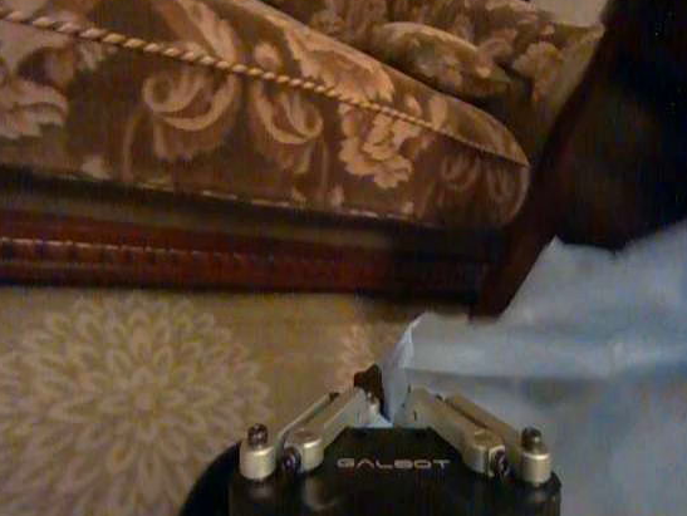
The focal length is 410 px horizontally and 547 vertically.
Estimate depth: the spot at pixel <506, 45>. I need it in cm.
Somewhere near 125.5 cm.
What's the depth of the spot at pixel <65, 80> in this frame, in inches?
About 20.9 in.
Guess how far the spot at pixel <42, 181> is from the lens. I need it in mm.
640 mm, roughly.
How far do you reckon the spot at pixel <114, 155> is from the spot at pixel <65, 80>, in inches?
About 3.5 in.
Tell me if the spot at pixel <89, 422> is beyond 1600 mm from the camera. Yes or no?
No
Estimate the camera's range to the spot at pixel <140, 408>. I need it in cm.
About 69.3 cm.
